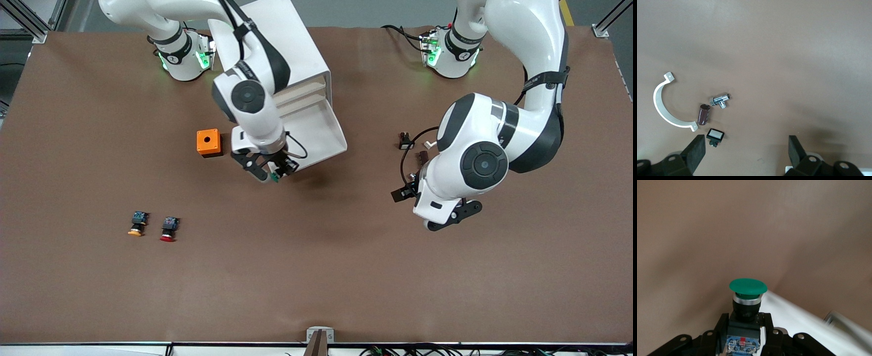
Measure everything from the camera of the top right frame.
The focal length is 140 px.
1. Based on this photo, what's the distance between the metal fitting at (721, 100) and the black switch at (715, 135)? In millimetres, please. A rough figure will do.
Approximately 127 millimetres
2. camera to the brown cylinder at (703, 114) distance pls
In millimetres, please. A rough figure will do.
Approximately 427 millimetres
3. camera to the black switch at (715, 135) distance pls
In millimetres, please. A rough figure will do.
Approximately 453 millimetres
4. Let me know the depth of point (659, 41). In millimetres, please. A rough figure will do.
Approximately 385 millimetres
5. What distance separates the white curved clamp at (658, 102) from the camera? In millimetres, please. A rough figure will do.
Approximately 443 millimetres
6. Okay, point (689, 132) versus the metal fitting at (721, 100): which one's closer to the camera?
The metal fitting at (721, 100)
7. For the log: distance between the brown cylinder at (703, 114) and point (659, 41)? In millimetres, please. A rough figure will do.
Approximately 238 millimetres
